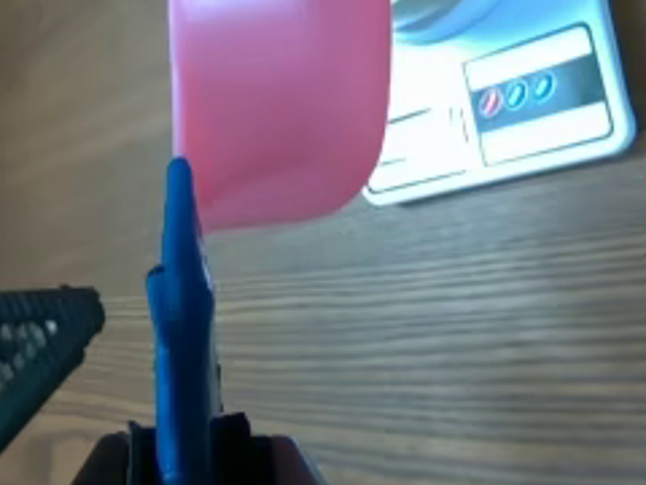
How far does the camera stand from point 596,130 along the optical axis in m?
0.42

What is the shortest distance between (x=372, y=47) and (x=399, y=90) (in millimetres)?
346

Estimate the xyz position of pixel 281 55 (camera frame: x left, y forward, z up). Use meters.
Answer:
(0.007, 0.132, 0.029)

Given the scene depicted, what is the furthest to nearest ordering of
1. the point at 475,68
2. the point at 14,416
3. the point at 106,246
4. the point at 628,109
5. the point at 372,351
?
the point at 106,246 → the point at 372,351 → the point at 475,68 → the point at 628,109 → the point at 14,416

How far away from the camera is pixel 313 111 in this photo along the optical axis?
0.447 feet

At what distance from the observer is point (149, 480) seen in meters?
0.08

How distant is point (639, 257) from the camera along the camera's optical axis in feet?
1.39

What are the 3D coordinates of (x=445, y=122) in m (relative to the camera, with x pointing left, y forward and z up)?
(-0.062, 0.467, 0.064)

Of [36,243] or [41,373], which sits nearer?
[41,373]

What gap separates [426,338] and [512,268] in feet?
0.21

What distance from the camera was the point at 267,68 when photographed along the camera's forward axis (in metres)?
0.13

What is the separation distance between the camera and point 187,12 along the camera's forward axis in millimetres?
129

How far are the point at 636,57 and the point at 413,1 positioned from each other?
11.2 centimetres

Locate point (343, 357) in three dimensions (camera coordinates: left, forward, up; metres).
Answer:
(-0.010, 0.536, -0.067)

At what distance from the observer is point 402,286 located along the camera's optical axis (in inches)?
20.04

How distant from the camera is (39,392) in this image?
0.900ft

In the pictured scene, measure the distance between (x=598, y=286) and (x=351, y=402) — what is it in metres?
0.17

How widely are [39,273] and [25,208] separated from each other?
0.06 metres

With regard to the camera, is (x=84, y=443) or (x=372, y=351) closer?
(x=372, y=351)

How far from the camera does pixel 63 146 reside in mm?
741

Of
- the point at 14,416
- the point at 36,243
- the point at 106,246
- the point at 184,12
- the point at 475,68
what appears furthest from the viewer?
the point at 36,243

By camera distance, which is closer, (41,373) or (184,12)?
(184,12)
